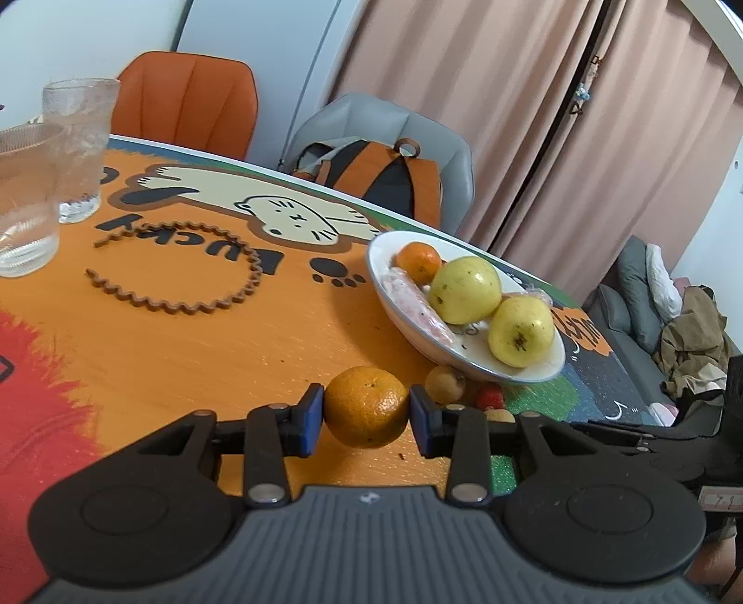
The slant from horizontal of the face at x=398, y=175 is 36°.
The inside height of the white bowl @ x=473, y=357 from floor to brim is 1.3 in.
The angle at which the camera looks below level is 32°.
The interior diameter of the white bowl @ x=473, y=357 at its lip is 7.6 in.
